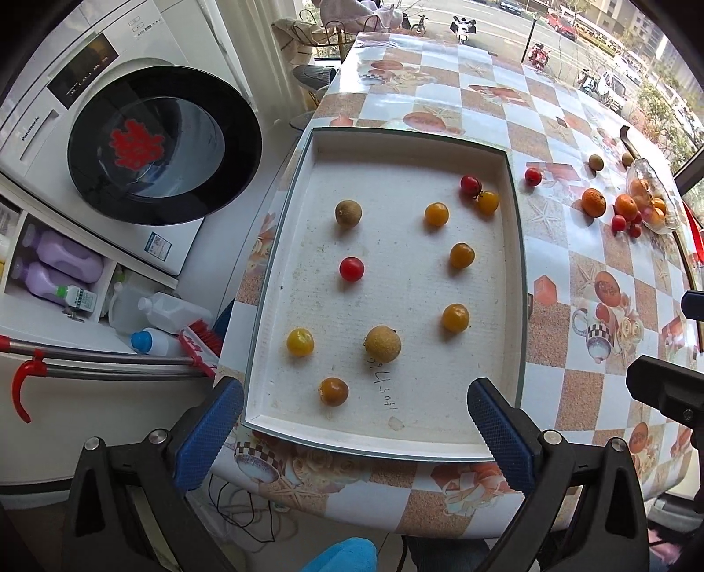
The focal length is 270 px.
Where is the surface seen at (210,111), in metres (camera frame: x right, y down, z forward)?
(-0.277, -0.363, 0.370)

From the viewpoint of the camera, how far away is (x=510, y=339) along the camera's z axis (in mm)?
203

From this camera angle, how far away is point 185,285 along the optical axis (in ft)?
2.86

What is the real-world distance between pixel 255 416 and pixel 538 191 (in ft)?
1.24

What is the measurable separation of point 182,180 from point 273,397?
0.70m

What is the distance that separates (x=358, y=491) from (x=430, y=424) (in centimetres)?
8.5

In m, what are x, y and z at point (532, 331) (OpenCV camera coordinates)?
(0.166, 0.029, 0.214)

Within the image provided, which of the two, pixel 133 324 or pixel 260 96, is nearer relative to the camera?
pixel 133 324

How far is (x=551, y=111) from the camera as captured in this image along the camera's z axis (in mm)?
280

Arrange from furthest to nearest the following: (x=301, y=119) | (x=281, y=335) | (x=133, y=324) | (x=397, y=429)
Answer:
1. (x=301, y=119)
2. (x=133, y=324)
3. (x=281, y=335)
4. (x=397, y=429)

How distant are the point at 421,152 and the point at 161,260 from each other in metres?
0.87

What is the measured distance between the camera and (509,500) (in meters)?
0.17

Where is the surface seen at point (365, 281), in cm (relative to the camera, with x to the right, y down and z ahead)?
(0.9, -1.7, 23.3)

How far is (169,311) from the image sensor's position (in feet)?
2.11

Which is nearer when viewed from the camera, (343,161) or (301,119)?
(343,161)

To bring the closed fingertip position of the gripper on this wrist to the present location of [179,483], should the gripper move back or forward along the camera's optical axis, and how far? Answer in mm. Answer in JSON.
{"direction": "back", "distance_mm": 80}

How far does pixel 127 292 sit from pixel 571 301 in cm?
103.2

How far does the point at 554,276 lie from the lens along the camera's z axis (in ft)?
0.73

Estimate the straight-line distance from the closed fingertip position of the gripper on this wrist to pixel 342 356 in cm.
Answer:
9.0

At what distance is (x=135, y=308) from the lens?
0.65 m

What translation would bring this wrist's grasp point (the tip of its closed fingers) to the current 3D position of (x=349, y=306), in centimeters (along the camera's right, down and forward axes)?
(-0.4, -3.0, 9.8)

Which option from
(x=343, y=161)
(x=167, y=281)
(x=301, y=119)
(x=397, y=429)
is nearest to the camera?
(x=397, y=429)

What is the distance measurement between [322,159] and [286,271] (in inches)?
5.38

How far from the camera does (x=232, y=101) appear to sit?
0.37 meters

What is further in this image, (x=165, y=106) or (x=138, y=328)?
(x=138, y=328)

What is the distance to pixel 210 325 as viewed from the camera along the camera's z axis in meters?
0.77

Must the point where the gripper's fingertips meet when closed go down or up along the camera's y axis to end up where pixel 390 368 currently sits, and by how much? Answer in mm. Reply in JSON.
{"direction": "down", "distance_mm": 20}
